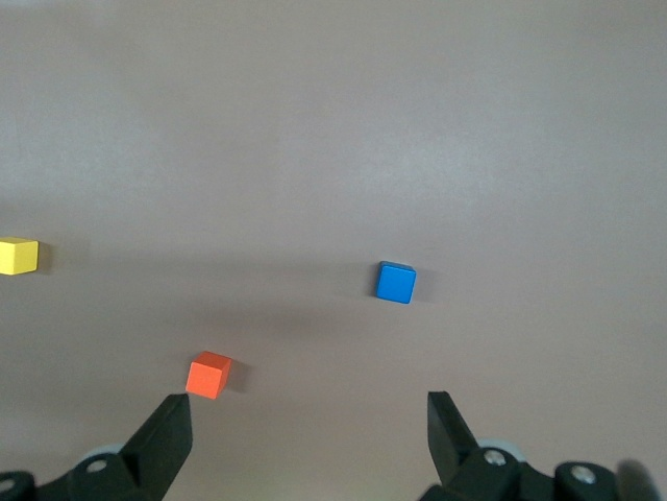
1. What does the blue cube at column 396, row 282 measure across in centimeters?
5.4 centimeters
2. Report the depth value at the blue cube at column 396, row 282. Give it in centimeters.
58.5 centimeters
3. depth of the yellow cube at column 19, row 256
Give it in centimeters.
62.4 centimeters
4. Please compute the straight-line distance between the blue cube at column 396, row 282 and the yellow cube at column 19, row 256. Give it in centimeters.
58.5 centimeters
